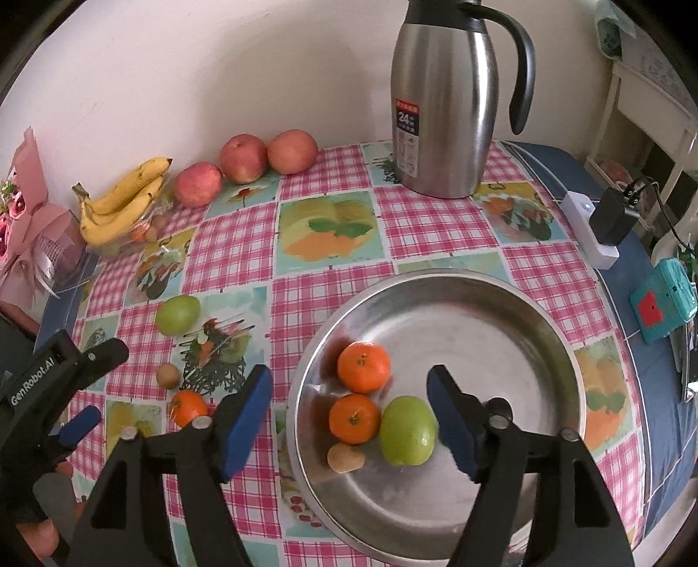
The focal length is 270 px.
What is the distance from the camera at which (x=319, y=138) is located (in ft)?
1.250

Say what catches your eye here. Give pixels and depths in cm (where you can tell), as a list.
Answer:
- green apple (408, 430): 15.7 cm
- steel bowl (480, 305): 21.7 cm
- charger (611, 217)
- teal box (660, 300)
- table (327, 170): 36.2 cm
- steel thermos jug (441, 100): 20.5 cm

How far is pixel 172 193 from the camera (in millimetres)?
356

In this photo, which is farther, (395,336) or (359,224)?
(359,224)

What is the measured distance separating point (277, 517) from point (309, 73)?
522 mm

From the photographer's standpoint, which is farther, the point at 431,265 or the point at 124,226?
the point at 124,226

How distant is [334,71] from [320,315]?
0.350m

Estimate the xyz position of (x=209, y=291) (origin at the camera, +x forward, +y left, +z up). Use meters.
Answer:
(0.277, 0.158, 0.010)

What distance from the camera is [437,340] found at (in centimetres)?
22.0

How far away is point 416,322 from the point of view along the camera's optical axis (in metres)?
0.228

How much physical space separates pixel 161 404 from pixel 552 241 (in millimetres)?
487

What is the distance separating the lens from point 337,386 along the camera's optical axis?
0.206 m

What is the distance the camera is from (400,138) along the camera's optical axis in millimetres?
271

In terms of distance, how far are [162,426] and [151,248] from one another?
280mm

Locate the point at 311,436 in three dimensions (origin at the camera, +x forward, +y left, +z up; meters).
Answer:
(0.177, 0.027, -0.100)

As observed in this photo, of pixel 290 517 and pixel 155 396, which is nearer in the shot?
pixel 290 517

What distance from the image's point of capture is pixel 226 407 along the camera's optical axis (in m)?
0.079

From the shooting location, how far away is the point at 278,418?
204mm
